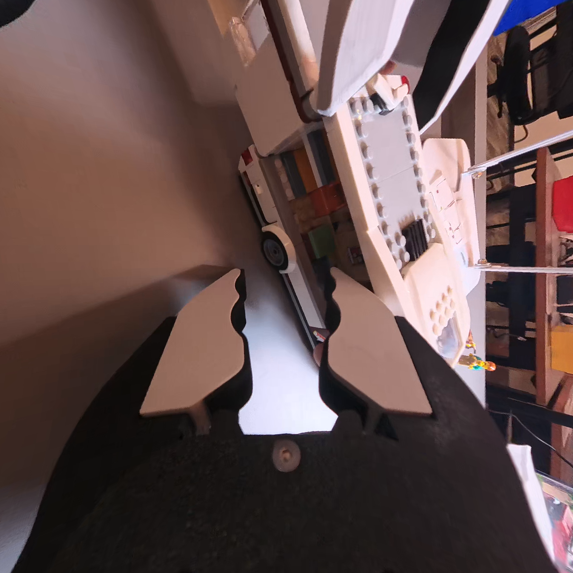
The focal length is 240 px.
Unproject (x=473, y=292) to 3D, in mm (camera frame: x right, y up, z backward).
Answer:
(314, -9, -404)

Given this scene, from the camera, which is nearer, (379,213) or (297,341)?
(379,213)

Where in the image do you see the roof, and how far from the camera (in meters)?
(387, 173), 0.106 meters

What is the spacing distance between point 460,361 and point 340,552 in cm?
40.6

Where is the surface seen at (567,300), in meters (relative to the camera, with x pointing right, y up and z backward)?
(1.394, -0.072, -1.193)

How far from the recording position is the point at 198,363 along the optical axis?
0.074m

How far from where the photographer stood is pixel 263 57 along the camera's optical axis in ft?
0.317

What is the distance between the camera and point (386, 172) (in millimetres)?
105

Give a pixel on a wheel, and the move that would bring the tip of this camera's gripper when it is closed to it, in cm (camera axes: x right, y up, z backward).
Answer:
(276, 248), offset (-0.6, 1.4, 0.1)

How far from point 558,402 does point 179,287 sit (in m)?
1.832

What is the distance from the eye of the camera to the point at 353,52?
6.9 cm

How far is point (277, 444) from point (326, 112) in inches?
3.98

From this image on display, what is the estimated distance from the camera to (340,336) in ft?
0.273

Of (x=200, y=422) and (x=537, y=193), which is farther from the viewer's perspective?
(x=537, y=193)

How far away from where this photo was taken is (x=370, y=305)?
9.8cm

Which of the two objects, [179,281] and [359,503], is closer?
[359,503]

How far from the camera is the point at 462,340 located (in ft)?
0.457

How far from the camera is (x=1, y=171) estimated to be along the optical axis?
0.089 m

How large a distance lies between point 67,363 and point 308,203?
0.428 ft
